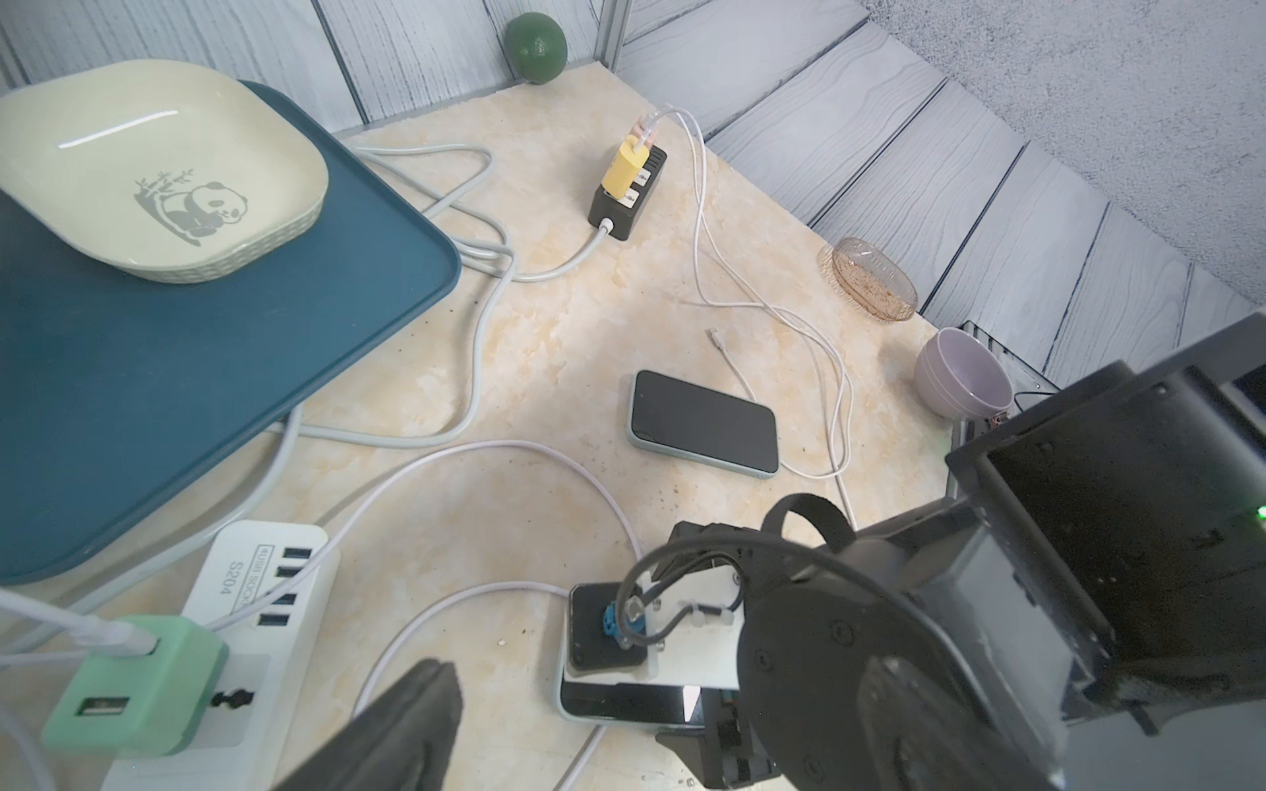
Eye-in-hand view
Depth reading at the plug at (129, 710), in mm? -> 154 mm
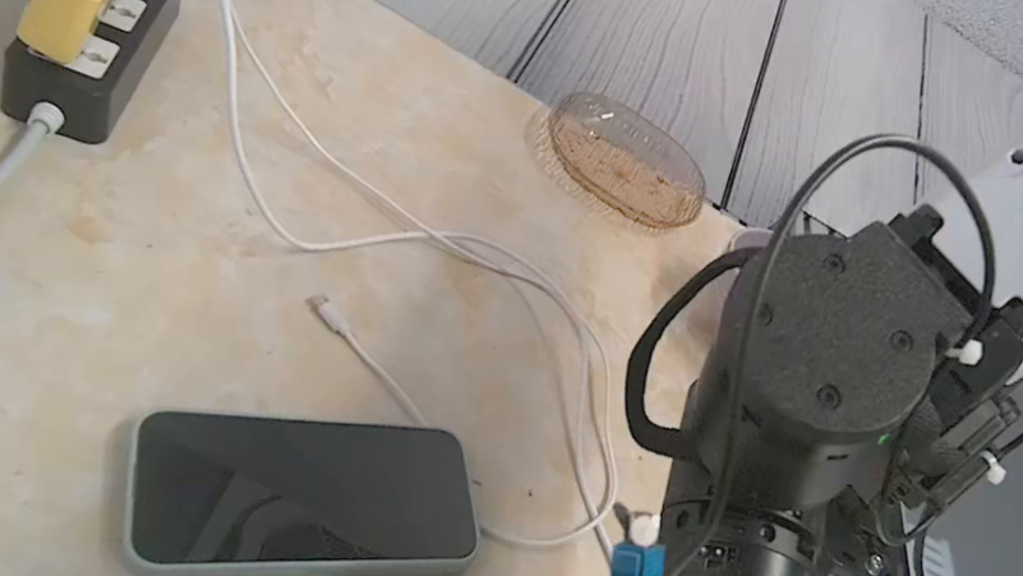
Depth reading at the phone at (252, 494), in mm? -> 363 mm
